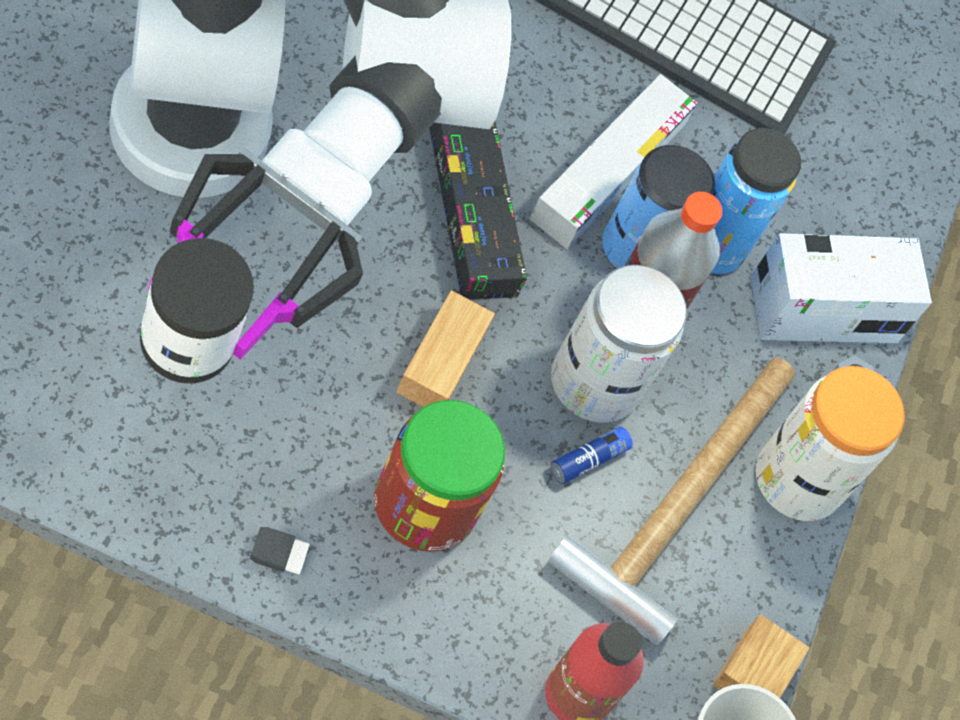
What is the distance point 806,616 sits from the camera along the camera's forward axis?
5.854ft

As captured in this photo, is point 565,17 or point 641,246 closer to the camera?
point 641,246

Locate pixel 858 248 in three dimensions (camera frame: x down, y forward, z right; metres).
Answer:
(-0.096, 1.869, 0.325)

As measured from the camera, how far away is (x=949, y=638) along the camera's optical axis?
276.8 centimetres

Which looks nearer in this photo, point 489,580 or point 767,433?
point 489,580

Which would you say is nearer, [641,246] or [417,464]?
[417,464]

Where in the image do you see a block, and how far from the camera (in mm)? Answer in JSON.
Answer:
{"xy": [445, 351], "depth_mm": 1784}

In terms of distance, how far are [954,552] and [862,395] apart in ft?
3.837

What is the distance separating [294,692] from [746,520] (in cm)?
88.8

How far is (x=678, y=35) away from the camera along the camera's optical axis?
2008 millimetres

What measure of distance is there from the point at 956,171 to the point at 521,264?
463 mm

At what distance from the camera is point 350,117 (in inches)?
63.05

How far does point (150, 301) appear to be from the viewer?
1.489m

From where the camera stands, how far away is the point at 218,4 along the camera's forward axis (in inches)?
66.17

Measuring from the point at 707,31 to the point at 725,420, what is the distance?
40.2cm

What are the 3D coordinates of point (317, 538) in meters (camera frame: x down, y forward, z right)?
(0.141, 1.719, -0.128)

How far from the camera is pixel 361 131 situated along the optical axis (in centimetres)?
160.0

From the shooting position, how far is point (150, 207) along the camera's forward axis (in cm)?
182.1
